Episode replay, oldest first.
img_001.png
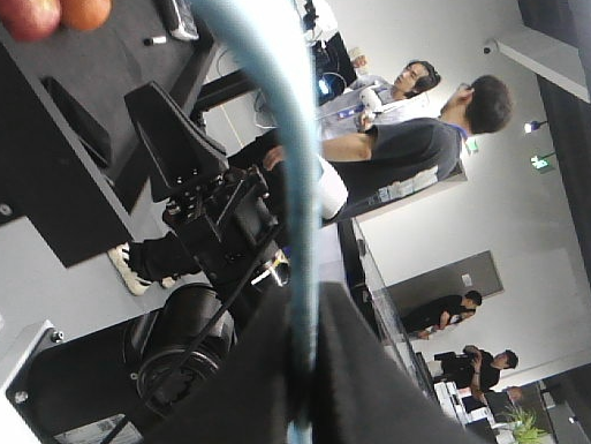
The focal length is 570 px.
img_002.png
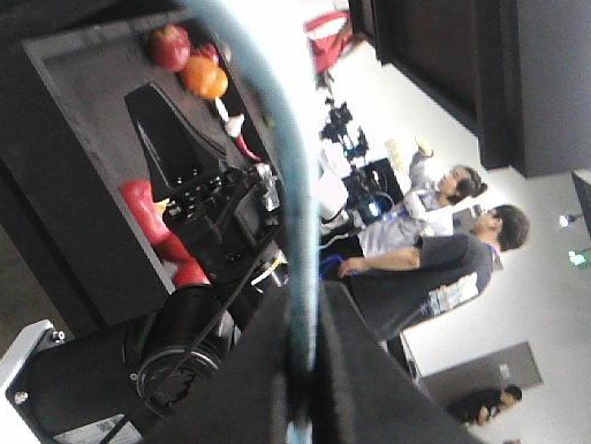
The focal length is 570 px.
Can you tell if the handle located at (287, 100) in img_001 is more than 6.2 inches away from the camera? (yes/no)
no
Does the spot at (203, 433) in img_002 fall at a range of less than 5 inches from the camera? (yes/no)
yes
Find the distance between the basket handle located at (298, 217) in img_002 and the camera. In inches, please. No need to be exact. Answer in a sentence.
From the lens, the basket handle located at (298, 217) in img_002 is about 3 inches away.
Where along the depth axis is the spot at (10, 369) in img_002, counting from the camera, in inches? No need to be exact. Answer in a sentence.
The z-distance from the camera to the spot at (10, 369) in img_002 is 19 inches.
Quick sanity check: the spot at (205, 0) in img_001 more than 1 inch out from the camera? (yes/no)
yes
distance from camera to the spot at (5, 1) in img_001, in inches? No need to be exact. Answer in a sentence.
The camera is separated from the spot at (5, 1) in img_001 by 26 inches.
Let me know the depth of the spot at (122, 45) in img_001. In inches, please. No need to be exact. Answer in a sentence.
The distance between the lens and the spot at (122, 45) in img_001 is 45 inches.
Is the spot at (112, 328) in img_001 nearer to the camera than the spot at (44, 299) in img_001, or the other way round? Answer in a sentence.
Looking at the spot at (44, 299) in img_001 and the spot at (112, 328) in img_001, what sits nearer the lens is the spot at (112, 328) in img_001.
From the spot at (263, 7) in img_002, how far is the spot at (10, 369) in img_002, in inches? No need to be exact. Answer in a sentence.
The spot at (10, 369) in img_002 lies at a distance from the spot at (263, 7) in img_002 of about 20 inches.
